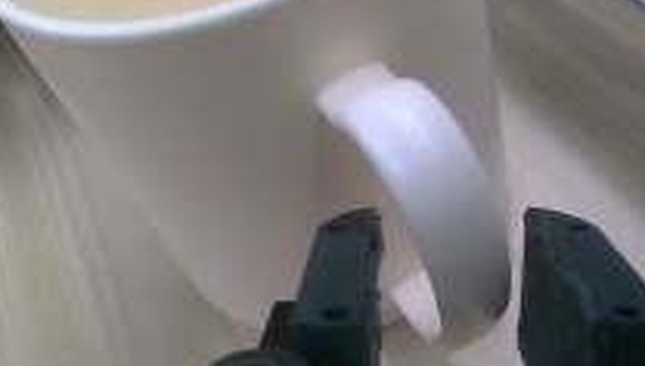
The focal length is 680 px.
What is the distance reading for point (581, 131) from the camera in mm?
175

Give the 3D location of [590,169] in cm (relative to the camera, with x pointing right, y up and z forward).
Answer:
(6.8, 0.4, 16.6)

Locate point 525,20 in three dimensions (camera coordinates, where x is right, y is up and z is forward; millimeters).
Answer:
(64, 51, 209)

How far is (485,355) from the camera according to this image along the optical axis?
0.467 feet

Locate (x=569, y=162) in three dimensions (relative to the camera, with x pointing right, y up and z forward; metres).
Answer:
(0.064, 0.005, 0.169)

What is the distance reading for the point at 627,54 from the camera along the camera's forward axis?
18.8 cm

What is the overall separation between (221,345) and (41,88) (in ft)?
0.449

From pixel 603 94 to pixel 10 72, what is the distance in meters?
0.209

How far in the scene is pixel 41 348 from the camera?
177mm

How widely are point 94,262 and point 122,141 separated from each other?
9.6 cm

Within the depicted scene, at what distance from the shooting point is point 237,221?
0.107m

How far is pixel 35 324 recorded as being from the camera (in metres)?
0.182

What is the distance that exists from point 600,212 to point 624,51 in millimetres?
59

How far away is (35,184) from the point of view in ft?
0.717

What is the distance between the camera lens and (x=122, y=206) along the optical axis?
0.665 feet

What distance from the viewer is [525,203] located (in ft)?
0.543
